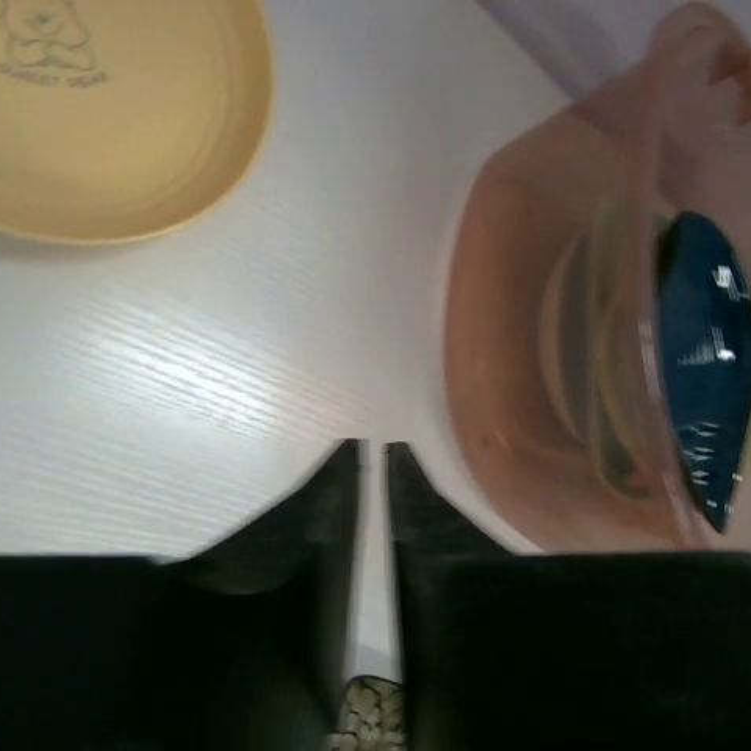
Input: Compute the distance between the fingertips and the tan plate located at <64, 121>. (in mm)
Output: 214 millimeters
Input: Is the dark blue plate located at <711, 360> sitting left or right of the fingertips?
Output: right
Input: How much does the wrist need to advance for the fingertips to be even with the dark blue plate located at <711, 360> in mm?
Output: 188 millimeters
